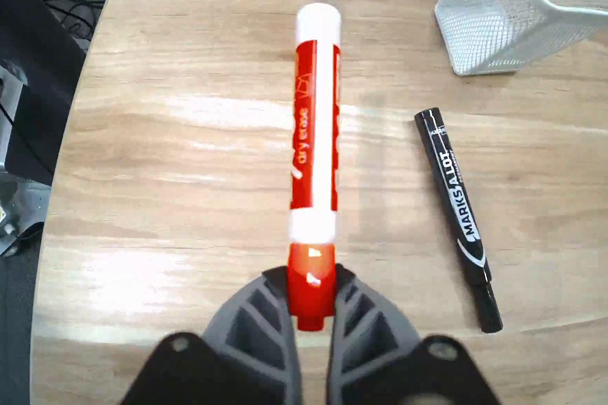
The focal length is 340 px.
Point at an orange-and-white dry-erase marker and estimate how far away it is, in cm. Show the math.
Location: (315, 132)
Edge pixels: (309, 331), (318, 3)
Span in pixels = sqrt((318 - 309)^2 + (331 - 3)^2) = 328 px
Real span ≈ 11.7 cm
Depth = focal length * real span / span in pixels = 340 * 11.7 / 328 = 12.1 cm
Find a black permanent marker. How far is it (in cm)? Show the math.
Location: (455, 217)
Edge pixels: (426, 110), (496, 332)
Span in pixels = sqrt((496 - 426)^2 + (332 - 110)^2) = 233 px
Real span ≈ 16.5 cm
Depth = focal length * real span / span in pixels = 340 * 16.5 / 233 = 24.1 cm
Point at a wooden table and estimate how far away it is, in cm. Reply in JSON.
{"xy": [177, 79], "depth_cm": 24.0}
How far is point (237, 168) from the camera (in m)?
0.234
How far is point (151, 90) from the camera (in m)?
0.237
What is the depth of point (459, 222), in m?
0.228
